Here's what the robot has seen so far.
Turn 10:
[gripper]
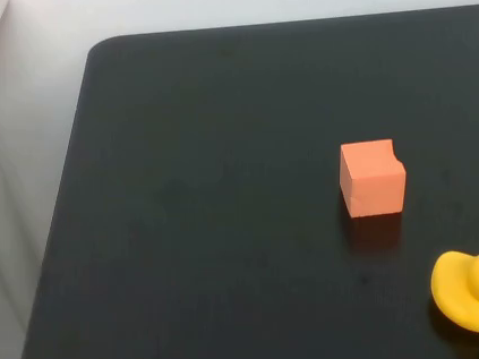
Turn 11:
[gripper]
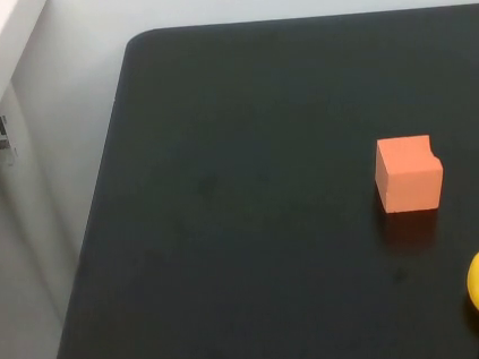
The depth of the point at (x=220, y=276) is 45 centimeters.
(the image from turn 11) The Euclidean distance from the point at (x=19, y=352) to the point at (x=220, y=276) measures 82 centimeters.
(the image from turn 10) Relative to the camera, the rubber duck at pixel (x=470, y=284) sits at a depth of 40 centimeters.
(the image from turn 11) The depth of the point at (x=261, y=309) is 42 centimeters.
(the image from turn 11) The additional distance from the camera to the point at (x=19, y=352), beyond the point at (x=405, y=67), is 54 centimeters.
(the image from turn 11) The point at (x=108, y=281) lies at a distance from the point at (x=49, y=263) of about 50 centimeters.
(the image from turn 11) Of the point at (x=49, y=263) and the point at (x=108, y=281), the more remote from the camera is the point at (x=49, y=263).
